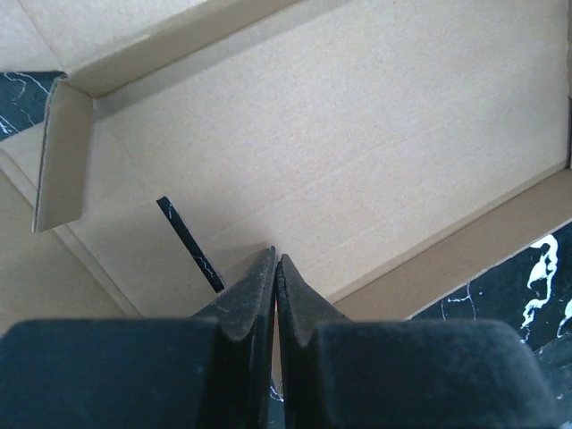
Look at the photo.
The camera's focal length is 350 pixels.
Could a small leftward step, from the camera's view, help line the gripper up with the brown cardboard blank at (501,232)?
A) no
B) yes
A
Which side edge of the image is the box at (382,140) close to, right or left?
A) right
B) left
A
